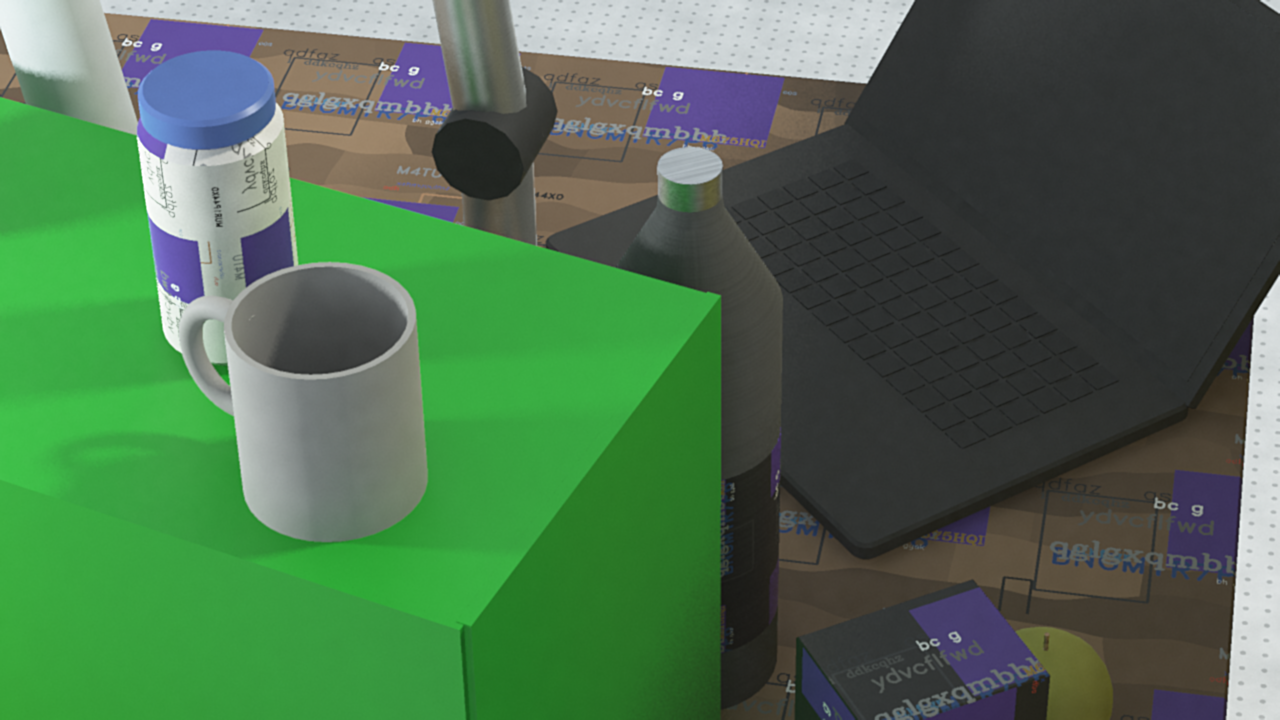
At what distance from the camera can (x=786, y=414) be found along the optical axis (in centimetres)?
181.6

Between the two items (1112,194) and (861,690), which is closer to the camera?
(861,690)

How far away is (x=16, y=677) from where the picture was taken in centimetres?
143.5

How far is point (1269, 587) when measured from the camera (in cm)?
263.7

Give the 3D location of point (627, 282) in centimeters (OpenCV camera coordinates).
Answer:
(-0.6, -3.5, 145.8)

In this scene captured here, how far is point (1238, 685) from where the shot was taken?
8.359 ft

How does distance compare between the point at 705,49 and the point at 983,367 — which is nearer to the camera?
the point at 983,367

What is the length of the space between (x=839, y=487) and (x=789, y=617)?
9.7cm

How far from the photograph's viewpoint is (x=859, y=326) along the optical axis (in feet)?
6.156

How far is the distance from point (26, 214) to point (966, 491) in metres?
0.550

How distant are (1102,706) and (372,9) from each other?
6.283 feet

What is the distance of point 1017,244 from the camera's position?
1.926m

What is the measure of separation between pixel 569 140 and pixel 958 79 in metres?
0.254

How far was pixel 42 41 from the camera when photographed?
1622 millimetres

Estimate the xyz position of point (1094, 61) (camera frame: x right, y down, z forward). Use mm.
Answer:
(270, -177, 1907)

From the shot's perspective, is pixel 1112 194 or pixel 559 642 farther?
pixel 1112 194

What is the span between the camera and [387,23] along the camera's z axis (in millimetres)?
3330

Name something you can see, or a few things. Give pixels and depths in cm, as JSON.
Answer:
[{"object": "mug", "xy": [319, 425], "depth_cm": 128.4}]
